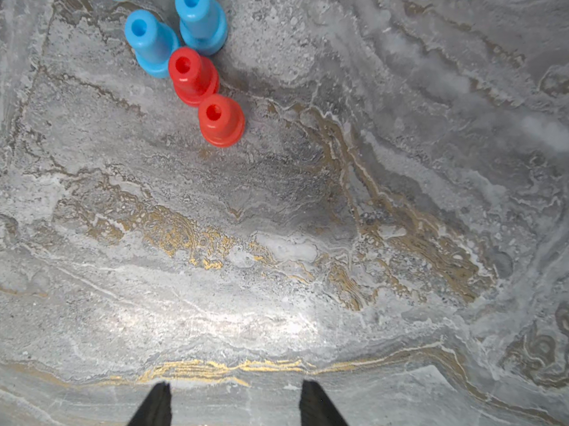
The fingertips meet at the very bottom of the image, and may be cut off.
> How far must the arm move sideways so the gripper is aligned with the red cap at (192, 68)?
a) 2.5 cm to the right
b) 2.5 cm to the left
b
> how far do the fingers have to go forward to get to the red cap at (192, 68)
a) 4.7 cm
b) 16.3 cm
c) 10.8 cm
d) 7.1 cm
c
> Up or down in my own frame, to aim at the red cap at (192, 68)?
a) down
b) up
b
